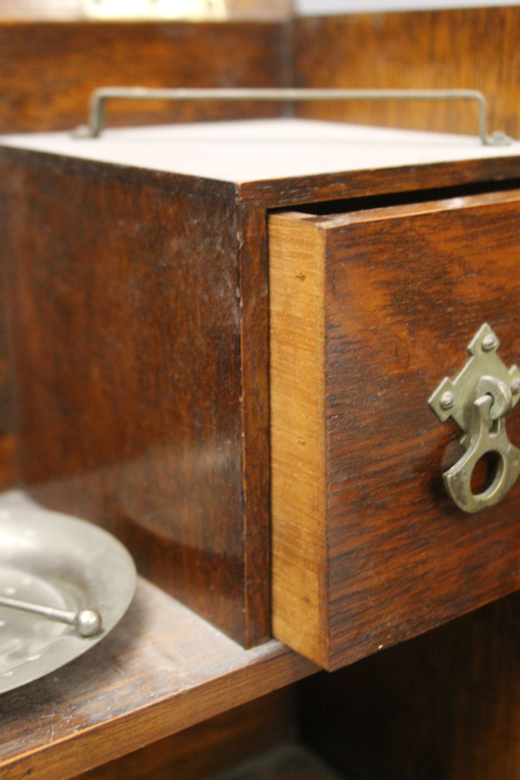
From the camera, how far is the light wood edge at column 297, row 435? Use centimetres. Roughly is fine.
42 cm
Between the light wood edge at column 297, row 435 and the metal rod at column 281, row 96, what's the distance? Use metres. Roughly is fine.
0.15 m
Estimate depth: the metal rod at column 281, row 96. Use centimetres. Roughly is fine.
51 cm
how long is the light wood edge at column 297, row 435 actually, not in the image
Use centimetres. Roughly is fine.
13 cm
